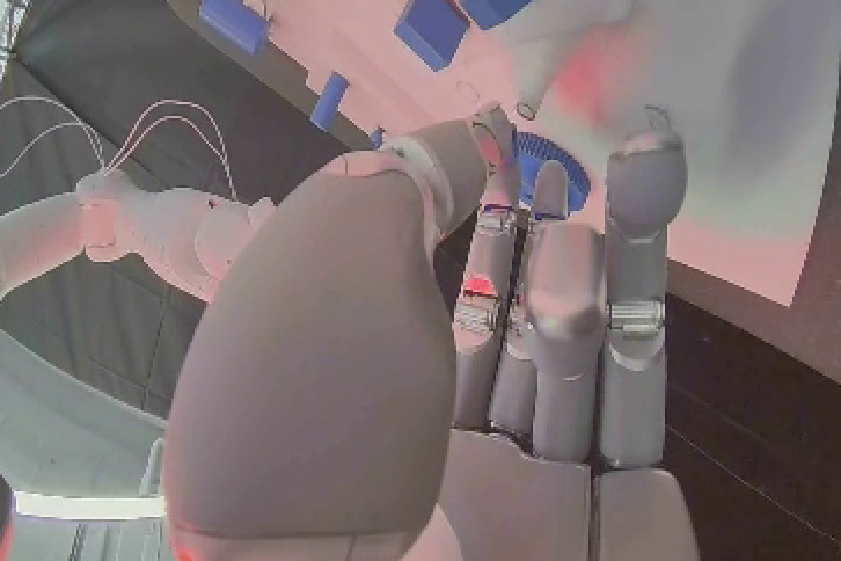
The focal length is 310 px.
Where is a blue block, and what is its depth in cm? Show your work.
Location: (432, 24)
Opposite edges: (407, 2), (455, 47)
Apparent size = √((455 - 407)² + (47 - 2)²) = 66 px
Physical size ≈ 2.1 cm
Distance from the camera = focal length · physical size / apparent size = 310 · 2.1 / 66 = 9.9 cm
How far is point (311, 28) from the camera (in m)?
0.211
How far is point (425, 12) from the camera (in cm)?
9.9
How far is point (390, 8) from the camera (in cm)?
13.5
